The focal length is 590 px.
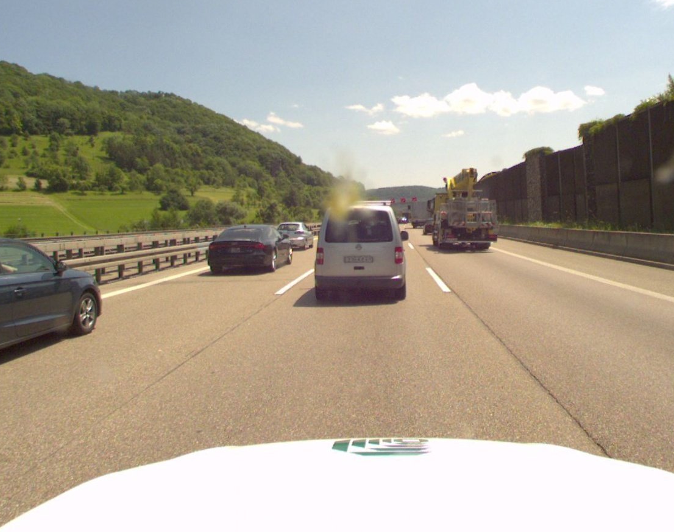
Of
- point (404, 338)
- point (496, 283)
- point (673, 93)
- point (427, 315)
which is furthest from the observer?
point (673, 93)

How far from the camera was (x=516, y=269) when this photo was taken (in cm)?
1687

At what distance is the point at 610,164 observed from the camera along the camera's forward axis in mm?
26231

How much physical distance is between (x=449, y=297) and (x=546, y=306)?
6.61ft

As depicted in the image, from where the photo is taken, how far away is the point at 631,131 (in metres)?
23.8

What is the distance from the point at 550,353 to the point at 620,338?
1.34 m

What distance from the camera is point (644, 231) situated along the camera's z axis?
73.2ft

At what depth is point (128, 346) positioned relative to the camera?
7524 millimetres

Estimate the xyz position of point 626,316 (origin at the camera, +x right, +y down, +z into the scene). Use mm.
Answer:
(4350, 740, 8685)

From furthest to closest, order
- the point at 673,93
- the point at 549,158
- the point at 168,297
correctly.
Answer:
the point at 549,158, the point at 673,93, the point at 168,297

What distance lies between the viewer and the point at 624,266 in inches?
681

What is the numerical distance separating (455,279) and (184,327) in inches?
300

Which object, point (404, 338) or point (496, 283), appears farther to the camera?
point (496, 283)

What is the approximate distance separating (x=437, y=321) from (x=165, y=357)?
3.86 meters

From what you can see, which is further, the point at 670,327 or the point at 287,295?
the point at 287,295

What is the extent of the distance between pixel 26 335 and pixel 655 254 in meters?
17.0

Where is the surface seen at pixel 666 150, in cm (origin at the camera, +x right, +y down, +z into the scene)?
(1222, -422, 2088)

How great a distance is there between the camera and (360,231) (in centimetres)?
1104

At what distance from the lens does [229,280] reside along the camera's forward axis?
15471 millimetres

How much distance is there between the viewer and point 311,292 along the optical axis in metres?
12.5

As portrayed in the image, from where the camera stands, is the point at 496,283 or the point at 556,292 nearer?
the point at 556,292

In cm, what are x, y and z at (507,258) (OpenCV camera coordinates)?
(632, -32, 2145)

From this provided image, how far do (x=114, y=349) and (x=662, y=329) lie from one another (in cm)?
699
